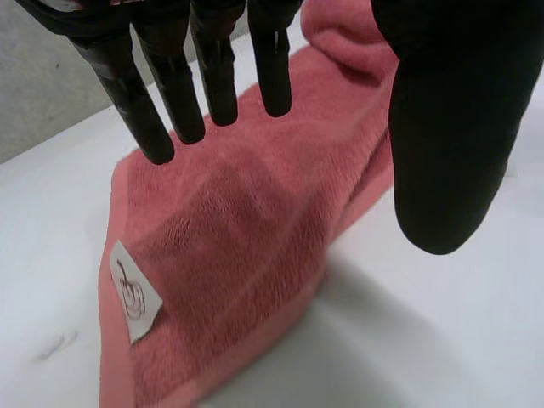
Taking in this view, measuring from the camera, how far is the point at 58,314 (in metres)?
0.232

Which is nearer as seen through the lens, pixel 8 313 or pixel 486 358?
pixel 486 358

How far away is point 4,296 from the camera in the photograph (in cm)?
25.9

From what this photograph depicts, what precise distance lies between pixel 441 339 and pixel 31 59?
73.3 centimetres

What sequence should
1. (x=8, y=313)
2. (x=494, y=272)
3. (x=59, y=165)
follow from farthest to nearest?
(x=59, y=165) → (x=8, y=313) → (x=494, y=272)

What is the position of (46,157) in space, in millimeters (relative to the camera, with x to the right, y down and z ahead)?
(-367, -80, 536)

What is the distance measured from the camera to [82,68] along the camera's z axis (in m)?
0.623

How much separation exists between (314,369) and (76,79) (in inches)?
26.79

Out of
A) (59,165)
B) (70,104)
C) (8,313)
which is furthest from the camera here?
(70,104)

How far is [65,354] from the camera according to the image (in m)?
0.205

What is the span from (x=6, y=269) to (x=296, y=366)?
10.39 inches

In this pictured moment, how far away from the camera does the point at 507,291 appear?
187 millimetres

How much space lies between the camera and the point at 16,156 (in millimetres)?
617

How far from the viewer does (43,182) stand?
1.446 feet

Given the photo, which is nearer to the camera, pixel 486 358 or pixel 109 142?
pixel 486 358

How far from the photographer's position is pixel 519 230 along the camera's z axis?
21.2 centimetres

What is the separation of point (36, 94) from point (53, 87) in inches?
1.17

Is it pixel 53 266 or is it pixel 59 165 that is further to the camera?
pixel 59 165

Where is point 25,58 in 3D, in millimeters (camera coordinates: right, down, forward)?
(-431, -259, 576)

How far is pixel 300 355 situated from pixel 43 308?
189 millimetres

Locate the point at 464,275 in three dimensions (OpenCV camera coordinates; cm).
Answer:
(11.5, 4.1, 19.9)

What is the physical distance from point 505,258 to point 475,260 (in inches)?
0.66

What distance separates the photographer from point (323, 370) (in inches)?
6.93
